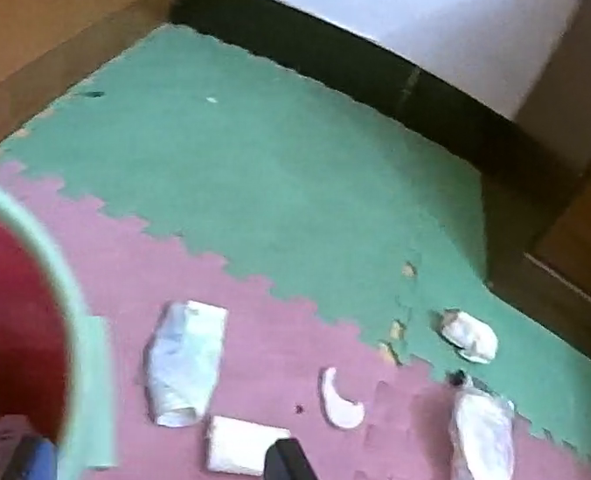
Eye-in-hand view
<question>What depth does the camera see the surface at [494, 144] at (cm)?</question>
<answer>100.5 cm</answer>
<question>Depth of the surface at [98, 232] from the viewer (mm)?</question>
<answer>571 mm</answer>
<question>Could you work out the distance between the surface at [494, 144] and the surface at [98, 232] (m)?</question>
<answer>0.778 m</answer>
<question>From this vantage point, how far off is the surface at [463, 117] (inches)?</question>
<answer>39.1 in</answer>
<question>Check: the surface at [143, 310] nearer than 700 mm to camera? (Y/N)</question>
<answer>Y</answer>
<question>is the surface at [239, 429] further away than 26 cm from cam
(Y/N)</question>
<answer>Y</answer>
